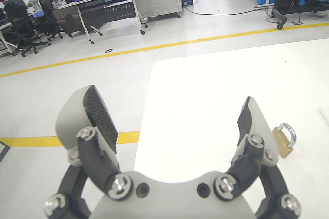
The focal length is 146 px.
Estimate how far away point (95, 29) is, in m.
2.920
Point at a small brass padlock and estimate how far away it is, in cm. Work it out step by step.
Location: (283, 140)
Endpoints: (280, 124), (290, 152)
Apparent size = sqrt((290 - 280)^2 + (152 - 124)^2) = 30 px
Real size: about 5.0 cm
Distance = focal length * real size / apparent size = 146 * 5.0 / 30 = 24.3 cm
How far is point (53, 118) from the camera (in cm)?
145.6
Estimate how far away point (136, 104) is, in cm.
140.8
